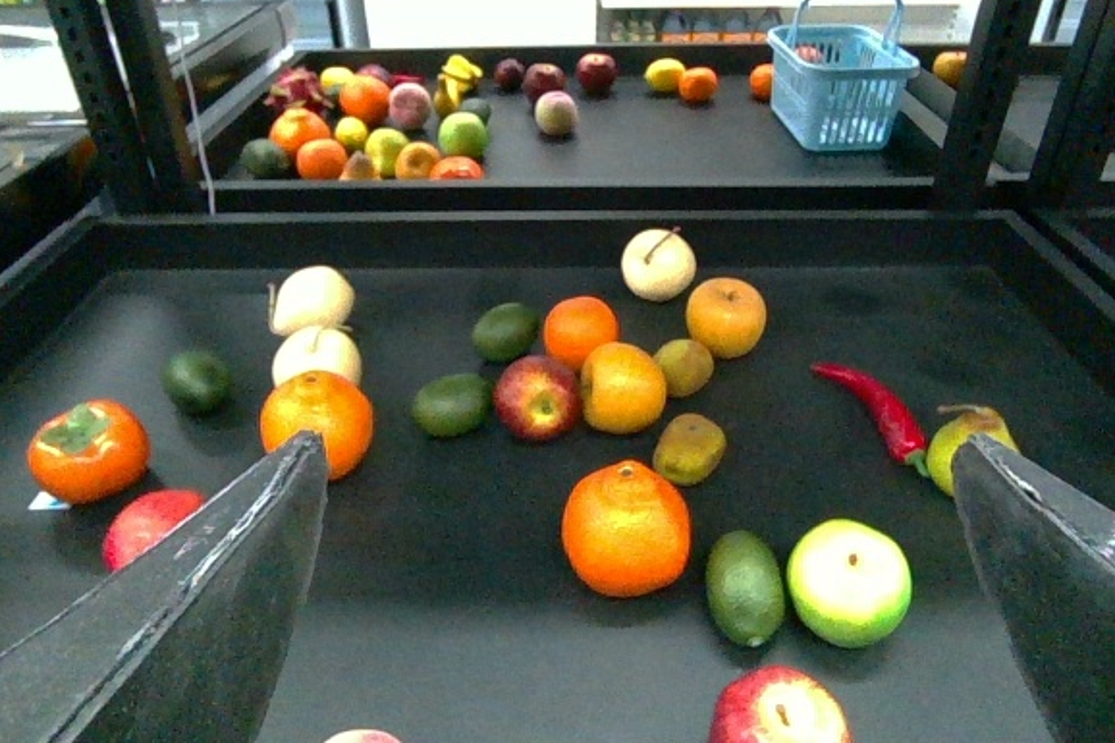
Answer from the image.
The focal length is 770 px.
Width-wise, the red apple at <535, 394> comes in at 0.08 meters.
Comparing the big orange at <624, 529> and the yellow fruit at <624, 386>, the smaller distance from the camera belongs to the big orange.
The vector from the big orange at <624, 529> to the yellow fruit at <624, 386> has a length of 0.18 meters.
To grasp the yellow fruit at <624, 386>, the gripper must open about 0.08 meters.
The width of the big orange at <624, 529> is 0.09 meters.
